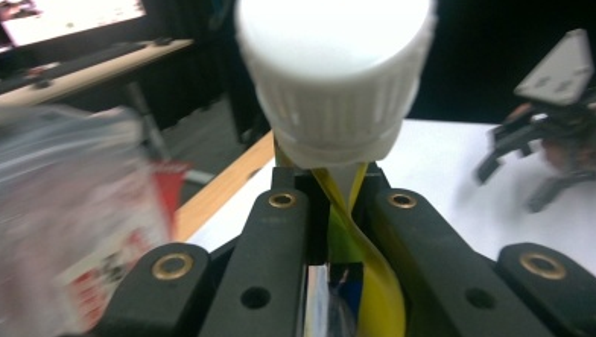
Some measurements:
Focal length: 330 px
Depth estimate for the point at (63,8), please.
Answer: around 1442 millimetres
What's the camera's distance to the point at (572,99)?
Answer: around 326 millimetres
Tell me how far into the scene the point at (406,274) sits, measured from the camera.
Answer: around 63 millimetres
